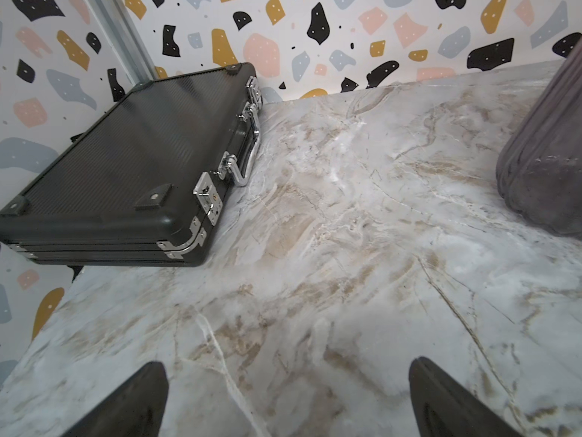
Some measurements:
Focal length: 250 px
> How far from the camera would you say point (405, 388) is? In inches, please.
5.8
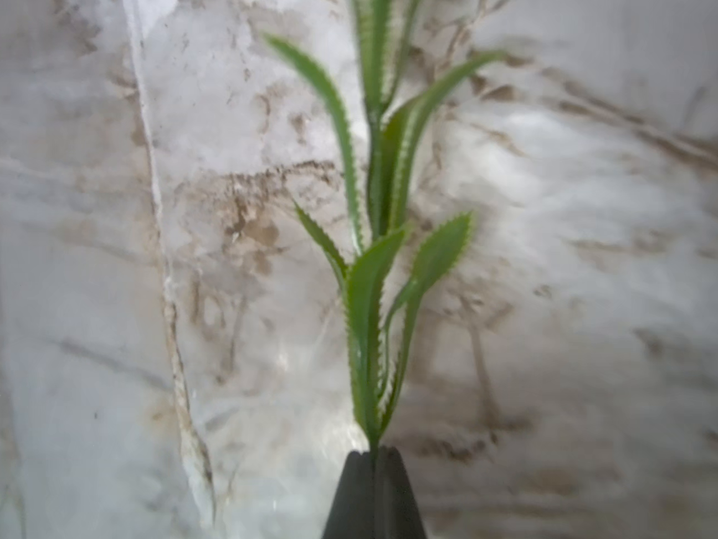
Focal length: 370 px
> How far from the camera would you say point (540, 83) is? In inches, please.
3.7
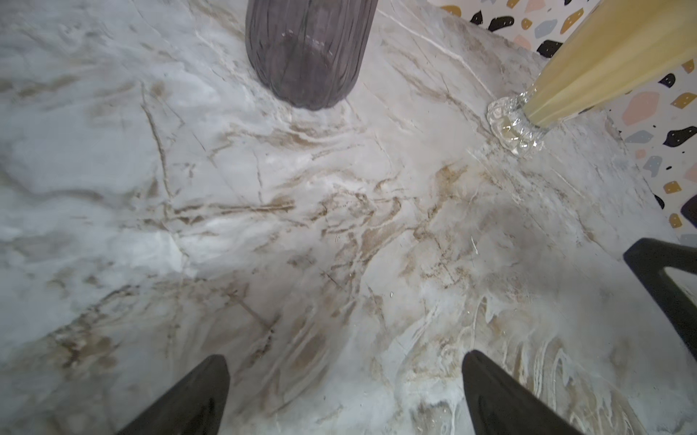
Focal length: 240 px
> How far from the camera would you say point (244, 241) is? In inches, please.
6.5
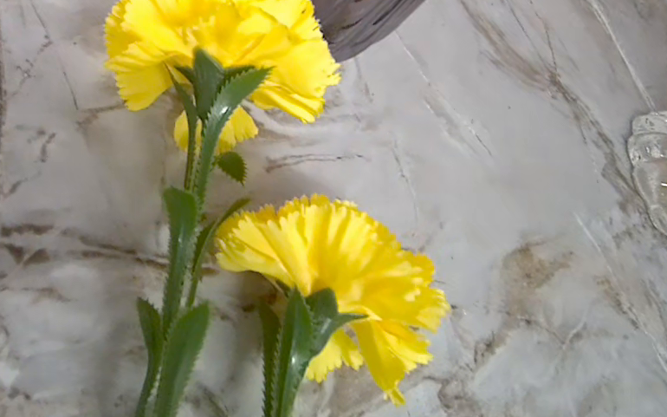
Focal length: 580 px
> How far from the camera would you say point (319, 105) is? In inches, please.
8.1
